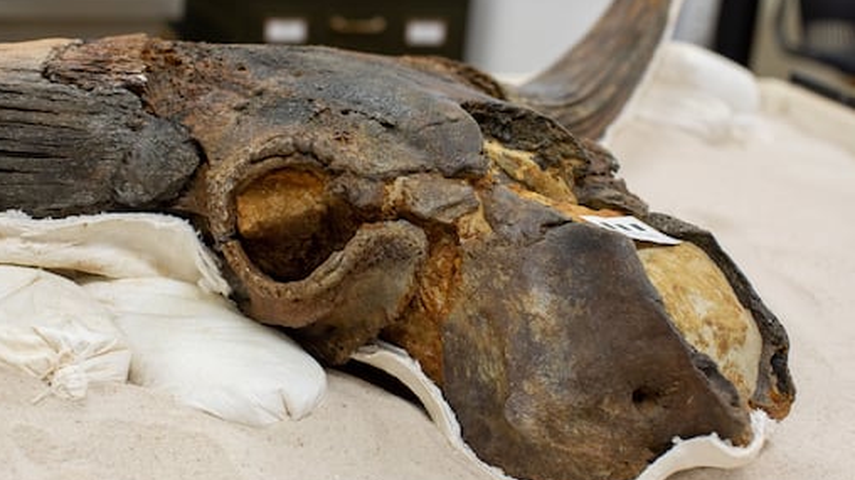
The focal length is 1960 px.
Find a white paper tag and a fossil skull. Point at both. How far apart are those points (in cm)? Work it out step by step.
White paper tag: pixel (631, 229), depth ≈ 131.2 cm
Fossil skull: pixel (468, 255), depth ≈ 129.9 cm
Gap across the image ≈ 11.2 cm
Depth gap = 131.2 − 129.9 = 1.3 cm
Total distance = √(gap across the image² + depth gap²) = √(11.2² + 1.3²) = 11.3 cm
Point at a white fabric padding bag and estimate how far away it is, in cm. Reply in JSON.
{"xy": [211, 352], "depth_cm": 132.2}
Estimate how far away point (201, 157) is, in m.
1.35
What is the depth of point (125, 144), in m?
1.35
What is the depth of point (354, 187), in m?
1.30
